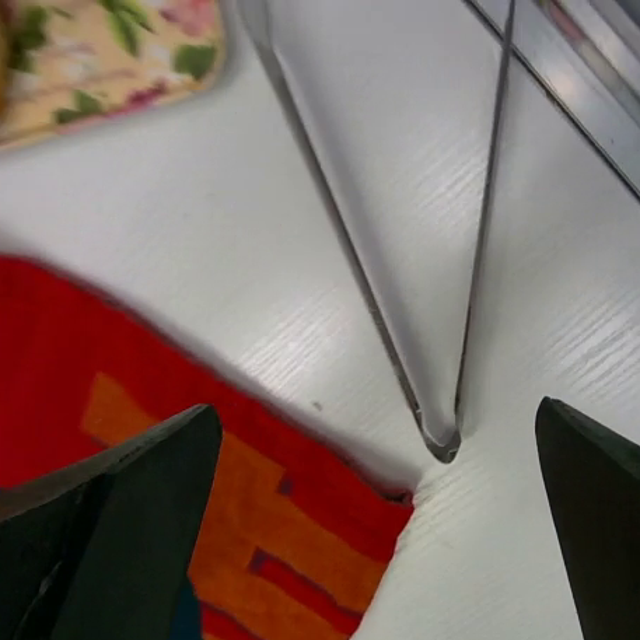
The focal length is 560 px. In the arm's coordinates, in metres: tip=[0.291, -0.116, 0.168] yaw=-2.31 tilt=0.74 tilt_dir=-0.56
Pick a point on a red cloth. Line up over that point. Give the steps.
Red cloth: pixel (59, 377)
Spot straight below the gripper: (431, 335)
Gap right in the image ≈ -0.213 m
Gap up in the image ≈ -0.024 m
Image right, in the arm's axes = (cos(yaw), sin(yaw)) = (cos(-2.31), sin(-2.31)) = (-0.674, -0.739)
Image up, in the arm's axes = (-sin(yaw), cos(yaw)) = (0.739, -0.674)
Move = gap right · image right + gap up · image up = -0.213 · (-0.674, -0.739) + (-0.024) · (0.739, -0.674) = (0.126, 0.174) m
Goal = tip + move = (0.291, -0.116) + (0.126, 0.174) = (0.417, 0.058) m
Distance to move = √(0.126² + 0.174²) = 0.215 m
Lined up to begin with (within 0.02 m)? 0.215 ≥ 0.02, so no
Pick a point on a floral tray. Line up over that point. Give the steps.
Floral tray: pixel (93, 62)
Spot straight below the gripper: (431, 335)
Gap right in the image ≈ -0.176 m
Gap up in the image ≈ 0.145 m
Image right, in the arm's axes = (cos(yaw), sin(yaw)) = (cos(-2.31), sin(-2.31)) = (-0.674, -0.739)
Image up, in the arm's axes = (-sin(yaw), cos(yaw)) = (0.739, -0.674)
Move = gap right · image right + gap up · image up = -0.176 · (-0.674, -0.739) + 0.145 · (0.739, -0.674) = (0.226, 0.032) m
Goal = tip + move = (0.291, -0.116) + (0.226, 0.032) = (0.517, -0.084) m
Distance to move = √(0.226² + 0.032²) = 0.228 m
Lined up to begin with (within 0.02 m)? 0.228 ≥ 0.02, so no
